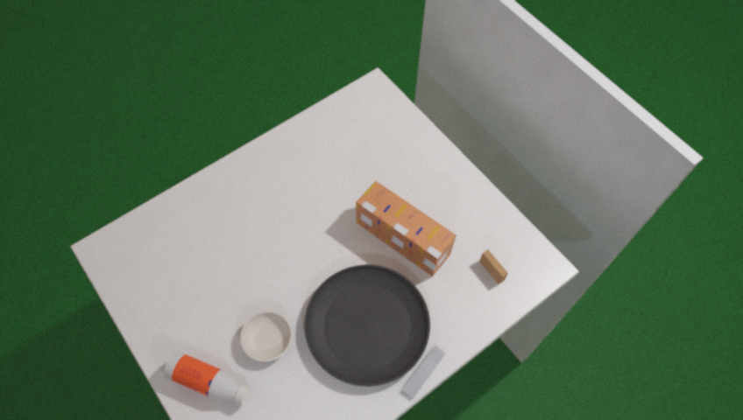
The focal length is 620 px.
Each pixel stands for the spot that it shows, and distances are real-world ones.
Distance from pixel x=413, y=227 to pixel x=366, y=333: 20.3 cm
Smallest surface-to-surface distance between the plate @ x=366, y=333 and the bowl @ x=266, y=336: 2.1 cm
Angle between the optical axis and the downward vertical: 28 deg
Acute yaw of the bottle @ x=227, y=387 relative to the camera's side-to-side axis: 22 deg
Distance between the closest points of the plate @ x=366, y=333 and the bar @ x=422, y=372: 1.1 cm
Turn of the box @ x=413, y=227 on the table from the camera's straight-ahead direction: 53 deg
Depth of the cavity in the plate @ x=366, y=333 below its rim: 1.9 cm
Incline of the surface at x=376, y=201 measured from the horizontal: 0 deg
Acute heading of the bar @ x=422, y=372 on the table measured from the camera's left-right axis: 52 deg
